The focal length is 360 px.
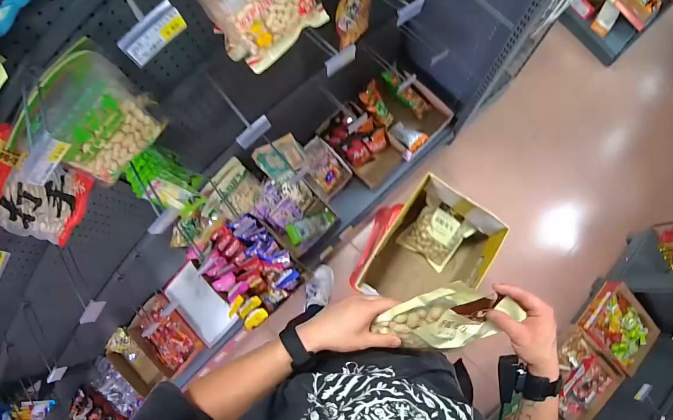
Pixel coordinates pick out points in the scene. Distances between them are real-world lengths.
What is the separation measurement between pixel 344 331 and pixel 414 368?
0.479ft

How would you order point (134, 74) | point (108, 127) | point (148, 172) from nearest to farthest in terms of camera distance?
1. point (108, 127)
2. point (134, 74)
3. point (148, 172)

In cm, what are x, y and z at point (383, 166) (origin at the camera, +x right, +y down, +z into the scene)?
(17.6, -16.3, 132.7)

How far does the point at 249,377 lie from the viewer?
1.319 feet

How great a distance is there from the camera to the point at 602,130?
161.7cm

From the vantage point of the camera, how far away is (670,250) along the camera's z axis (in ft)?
3.567

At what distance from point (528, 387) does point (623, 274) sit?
4.029 feet

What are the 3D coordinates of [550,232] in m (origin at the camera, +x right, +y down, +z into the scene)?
(1.015, 0.115, 1.488)

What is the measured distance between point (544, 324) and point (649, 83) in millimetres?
2020

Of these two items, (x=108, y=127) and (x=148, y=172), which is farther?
(x=148, y=172)

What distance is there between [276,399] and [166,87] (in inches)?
22.66

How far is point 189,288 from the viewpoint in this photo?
1320 millimetres

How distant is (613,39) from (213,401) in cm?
230.5

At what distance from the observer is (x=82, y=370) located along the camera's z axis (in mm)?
1093

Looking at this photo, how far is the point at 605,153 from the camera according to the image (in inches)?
65.94

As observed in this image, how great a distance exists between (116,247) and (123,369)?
0.832 m

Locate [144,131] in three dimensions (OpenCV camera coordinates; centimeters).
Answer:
(-32.4, -12.6, 52.3)

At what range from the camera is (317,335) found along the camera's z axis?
1.423 ft

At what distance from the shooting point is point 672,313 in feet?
3.020

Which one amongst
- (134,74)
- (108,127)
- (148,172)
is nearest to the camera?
(108,127)

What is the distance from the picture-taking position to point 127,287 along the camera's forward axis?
100.1cm
